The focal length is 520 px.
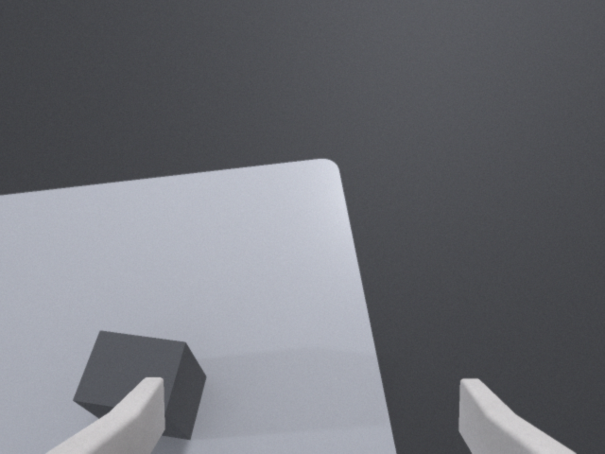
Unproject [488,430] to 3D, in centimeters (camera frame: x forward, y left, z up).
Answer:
(11.7, -4.2, -4.6)

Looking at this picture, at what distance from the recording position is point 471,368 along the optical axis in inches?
12.63

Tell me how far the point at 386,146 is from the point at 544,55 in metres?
0.19

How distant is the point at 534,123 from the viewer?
0.43 meters

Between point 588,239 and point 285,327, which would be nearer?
point 285,327

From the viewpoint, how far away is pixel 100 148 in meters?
0.44

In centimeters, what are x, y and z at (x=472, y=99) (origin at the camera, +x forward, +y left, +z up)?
(45.0, -14.6, 11.0)

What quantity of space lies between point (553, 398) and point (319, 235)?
0.593 ft

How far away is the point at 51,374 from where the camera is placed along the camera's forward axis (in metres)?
0.33

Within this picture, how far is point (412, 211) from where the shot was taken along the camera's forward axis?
1.272ft

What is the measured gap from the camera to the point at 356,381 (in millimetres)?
319

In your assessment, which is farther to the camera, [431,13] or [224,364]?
[431,13]

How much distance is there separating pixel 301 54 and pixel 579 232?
0.939ft

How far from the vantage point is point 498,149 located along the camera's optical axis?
418 mm

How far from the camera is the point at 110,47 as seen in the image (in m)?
0.51

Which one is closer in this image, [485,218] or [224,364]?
[224,364]

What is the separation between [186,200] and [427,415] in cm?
23.0

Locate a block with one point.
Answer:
(139, 361)
